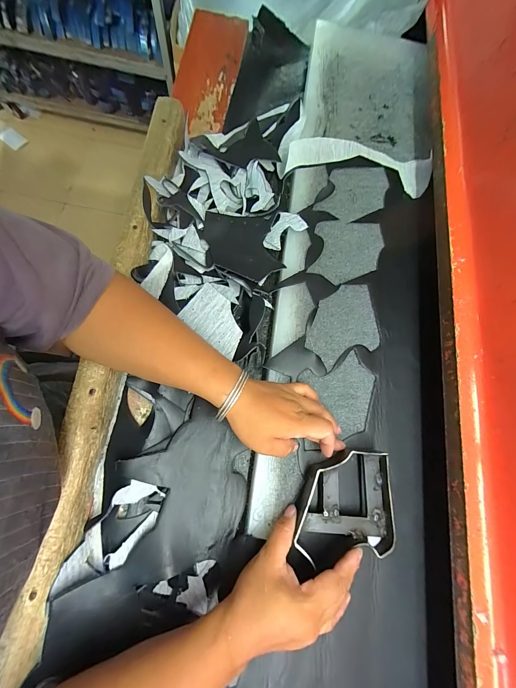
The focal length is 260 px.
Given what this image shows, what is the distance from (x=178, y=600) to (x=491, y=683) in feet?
1.021

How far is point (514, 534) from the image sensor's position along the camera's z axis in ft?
0.809

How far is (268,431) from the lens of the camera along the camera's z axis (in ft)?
0.907

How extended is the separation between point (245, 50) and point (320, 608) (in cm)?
85.3

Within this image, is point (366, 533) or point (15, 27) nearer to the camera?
point (366, 533)

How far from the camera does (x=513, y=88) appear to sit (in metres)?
0.318

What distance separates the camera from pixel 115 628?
283 millimetres

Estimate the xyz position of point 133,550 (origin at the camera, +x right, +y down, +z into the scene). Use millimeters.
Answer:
(-141, 233, 297)

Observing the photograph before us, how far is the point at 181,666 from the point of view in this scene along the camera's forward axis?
0.226m

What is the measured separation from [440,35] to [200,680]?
93.5cm

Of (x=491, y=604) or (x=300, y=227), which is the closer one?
(x=491, y=604)

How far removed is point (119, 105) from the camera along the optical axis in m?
1.277

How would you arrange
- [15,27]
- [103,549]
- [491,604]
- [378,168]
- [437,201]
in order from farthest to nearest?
1. [15,27]
2. [378,168]
3. [437,201]
4. [103,549]
5. [491,604]

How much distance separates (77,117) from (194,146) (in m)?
1.474

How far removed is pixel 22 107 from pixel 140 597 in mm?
2037

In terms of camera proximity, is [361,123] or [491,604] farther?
[361,123]

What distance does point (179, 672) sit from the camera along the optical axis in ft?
0.733

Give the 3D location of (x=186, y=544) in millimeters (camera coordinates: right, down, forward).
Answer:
(-84, 234, 306)

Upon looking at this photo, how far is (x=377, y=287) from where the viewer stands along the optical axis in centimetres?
40.1

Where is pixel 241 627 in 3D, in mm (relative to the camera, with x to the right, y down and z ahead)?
(-15, 258, 239)

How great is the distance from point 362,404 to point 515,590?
0.207 m

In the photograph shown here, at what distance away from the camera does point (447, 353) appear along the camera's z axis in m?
0.324

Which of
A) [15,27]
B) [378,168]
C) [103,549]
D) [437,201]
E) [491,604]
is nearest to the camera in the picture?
[491,604]
